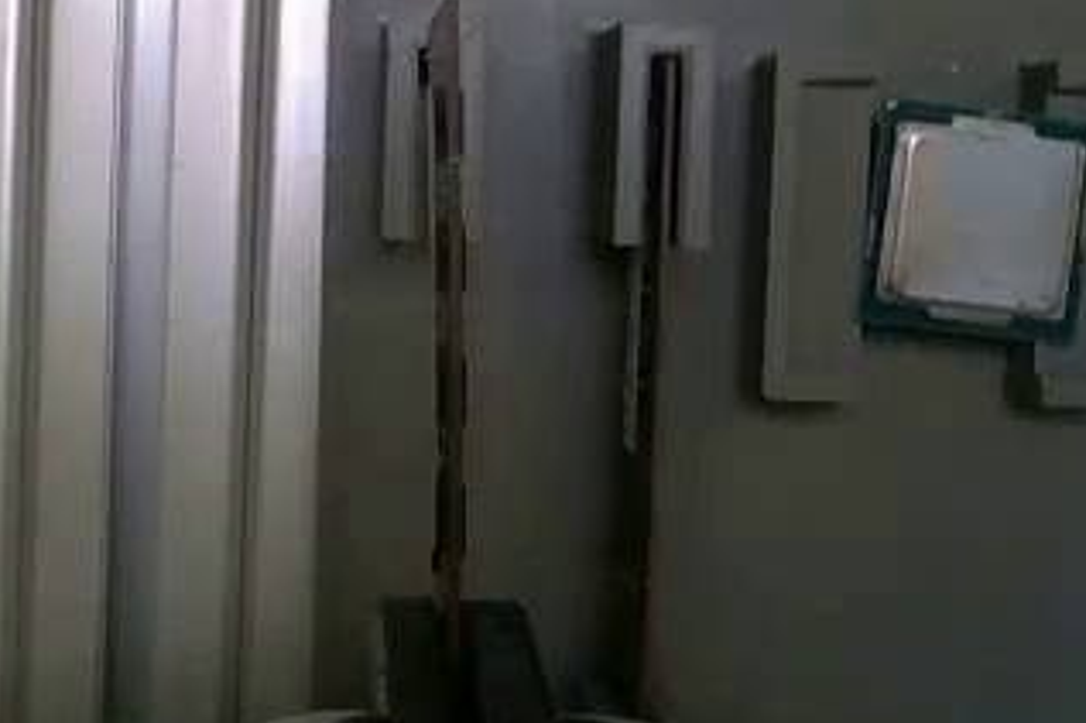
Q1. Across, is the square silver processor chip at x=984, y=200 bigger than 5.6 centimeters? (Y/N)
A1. N

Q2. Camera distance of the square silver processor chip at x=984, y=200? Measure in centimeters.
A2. Its depth is about 22 centimeters.

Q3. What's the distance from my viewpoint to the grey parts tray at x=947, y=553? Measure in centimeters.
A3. The grey parts tray at x=947, y=553 sits about 24 centimeters away.

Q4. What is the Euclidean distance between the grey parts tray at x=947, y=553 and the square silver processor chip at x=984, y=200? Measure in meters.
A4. roughly 0.06 meters

